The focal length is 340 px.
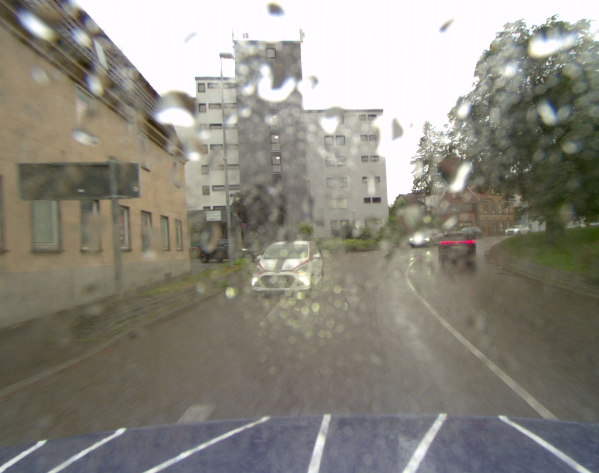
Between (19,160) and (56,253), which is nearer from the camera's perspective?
(19,160)

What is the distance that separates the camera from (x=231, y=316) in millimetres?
7784

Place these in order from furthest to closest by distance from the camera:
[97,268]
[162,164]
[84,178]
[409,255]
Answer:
[409,255], [162,164], [97,268], [84,178]

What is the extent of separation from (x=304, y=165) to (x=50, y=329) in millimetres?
38217

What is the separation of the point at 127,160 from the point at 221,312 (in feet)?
23.9

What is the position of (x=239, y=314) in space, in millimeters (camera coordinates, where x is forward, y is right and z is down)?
(7944, -1309, 1790)

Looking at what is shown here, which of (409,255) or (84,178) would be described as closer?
(84,178)

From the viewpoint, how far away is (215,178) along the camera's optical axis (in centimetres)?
4673

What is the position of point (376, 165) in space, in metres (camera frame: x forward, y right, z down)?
(44.57, 10.41, -9.40)

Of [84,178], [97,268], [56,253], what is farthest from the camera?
[97,268]

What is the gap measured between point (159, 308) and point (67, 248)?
11.2ft

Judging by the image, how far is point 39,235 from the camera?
8383 mm

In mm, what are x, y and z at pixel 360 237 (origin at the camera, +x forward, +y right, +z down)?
(33064, 6175, 119)

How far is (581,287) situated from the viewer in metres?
8.02

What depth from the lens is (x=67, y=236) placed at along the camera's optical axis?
9180mm

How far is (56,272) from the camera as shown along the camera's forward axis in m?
8.73

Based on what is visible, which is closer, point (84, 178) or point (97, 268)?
point (84, 178)

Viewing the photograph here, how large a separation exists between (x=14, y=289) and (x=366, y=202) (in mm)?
40211

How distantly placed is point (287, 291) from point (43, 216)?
5.98 meters

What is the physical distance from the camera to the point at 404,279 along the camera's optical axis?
12.4 meters

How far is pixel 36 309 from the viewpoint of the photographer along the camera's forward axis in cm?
798

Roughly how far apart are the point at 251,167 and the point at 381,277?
3339cm

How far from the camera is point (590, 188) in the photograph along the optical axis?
12627 mm
